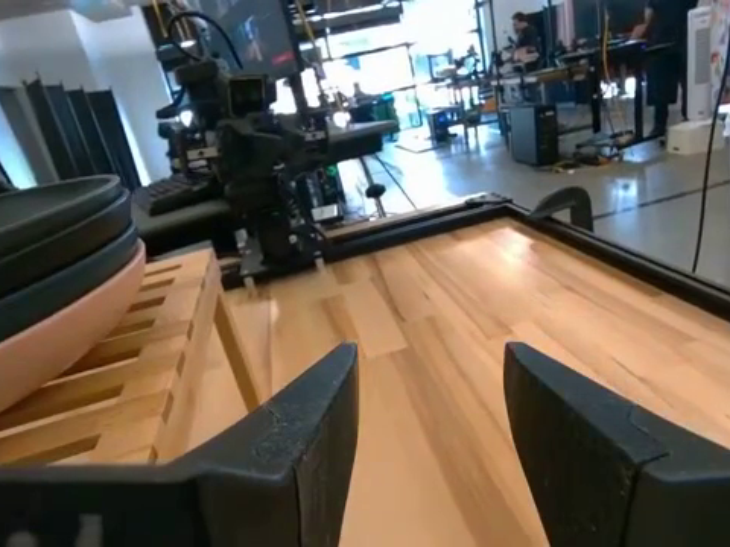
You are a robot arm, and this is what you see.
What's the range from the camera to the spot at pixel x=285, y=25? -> Somewhere near 41.2 in.
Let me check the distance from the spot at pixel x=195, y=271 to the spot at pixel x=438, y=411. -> About 8.5 in apart.
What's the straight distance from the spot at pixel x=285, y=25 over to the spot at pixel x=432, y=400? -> It's about 36.7 in.
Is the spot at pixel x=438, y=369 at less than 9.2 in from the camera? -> no
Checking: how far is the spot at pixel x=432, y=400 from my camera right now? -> 15.4 in from the camera.
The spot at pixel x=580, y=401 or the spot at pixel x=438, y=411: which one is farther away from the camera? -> The spot at pixel x=438, y=411 sits farther back.
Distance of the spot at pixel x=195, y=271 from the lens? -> It's roughly 10.2 in from the lens.
